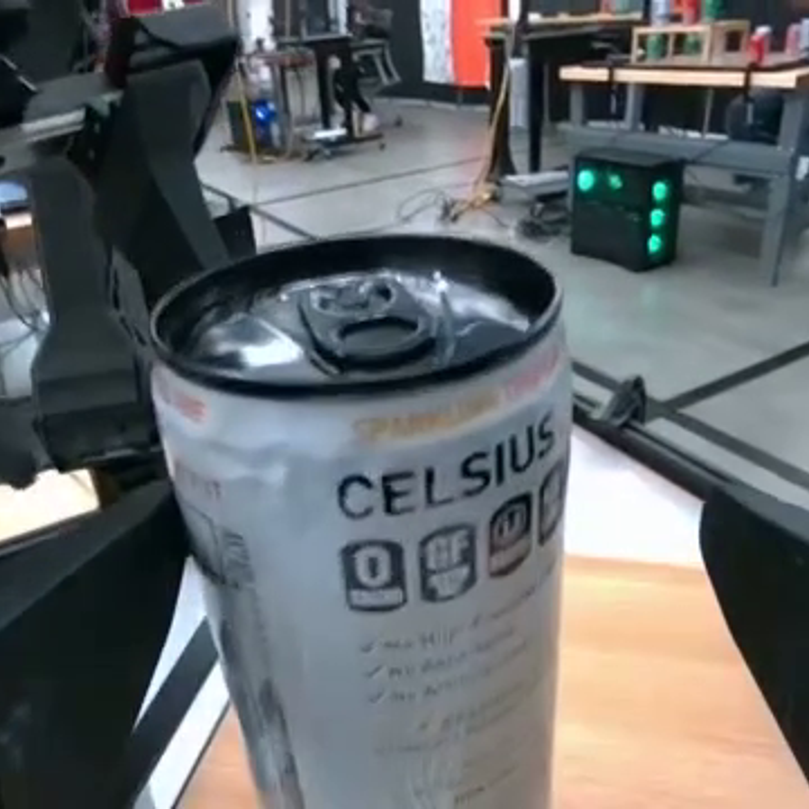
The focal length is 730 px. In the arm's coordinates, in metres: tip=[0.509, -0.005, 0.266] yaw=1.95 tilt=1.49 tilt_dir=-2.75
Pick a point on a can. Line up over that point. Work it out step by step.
Can: at (365, 506)
Where the gripper would land: (449, 525)
Error right in the image ≈ -0.010 m
Error up in the image ≈ -0.024 m (measured in the arm's xy plane; from this camera angle, the point appears above the landing spot)
Image right, in the arm's axes = (cos(yaw), sin(yaw)) = (cos(1.95), sin(1.95)) = (-0.370, 0.929)
Image up, in the arm's axes = (-sin(yaw), cos(yaw)) = (-0.929, -0.370)
Move = error right * image right + error up * image up = -0.010 * (-0.370, 0.929) + (-0.024) * (-0.929, -0.370) = (0.026, 0.000) m
New position = tip + move = (0.509, -0.005) + (0.026, 0.000) = (0.535, -0.005) m
Length of the move = sqrt(0.026^2 + 0.000^2) = 0.026 m
Lined up before moving (within 0.02 m)? 0.026 >= 0.02, so no
